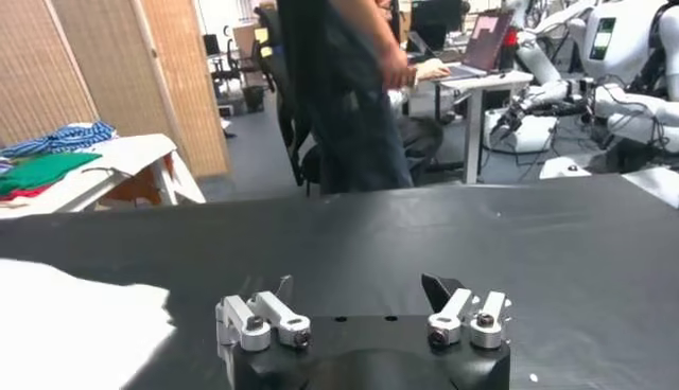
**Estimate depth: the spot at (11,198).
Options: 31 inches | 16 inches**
31 inches

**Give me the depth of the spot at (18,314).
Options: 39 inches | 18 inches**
18 inches

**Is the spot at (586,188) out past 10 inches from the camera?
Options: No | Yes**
Yes

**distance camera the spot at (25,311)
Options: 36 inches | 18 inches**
18 inches

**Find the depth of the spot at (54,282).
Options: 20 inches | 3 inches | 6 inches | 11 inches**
20 inches

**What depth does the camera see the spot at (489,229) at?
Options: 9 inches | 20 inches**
20 inches

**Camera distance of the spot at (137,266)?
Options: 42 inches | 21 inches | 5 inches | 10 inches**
21 inches

